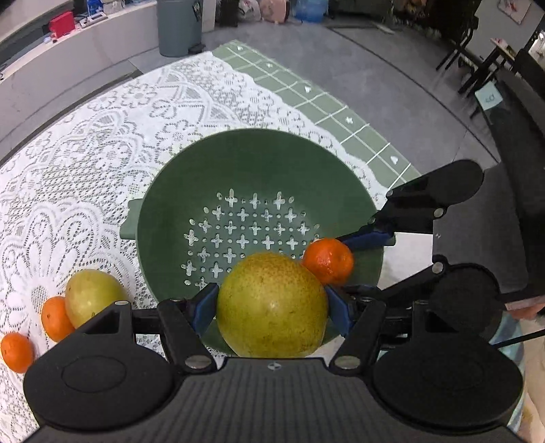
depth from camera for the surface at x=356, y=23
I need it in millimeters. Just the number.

1944

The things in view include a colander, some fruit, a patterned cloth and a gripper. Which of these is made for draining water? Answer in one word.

Colander

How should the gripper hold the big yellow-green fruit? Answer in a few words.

Gently, without squeezing hard.

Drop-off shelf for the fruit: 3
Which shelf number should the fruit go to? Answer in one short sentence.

The fruit should go to shelf 3.

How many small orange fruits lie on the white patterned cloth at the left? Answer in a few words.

Two orange fruits.

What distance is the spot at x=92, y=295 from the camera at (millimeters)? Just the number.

162

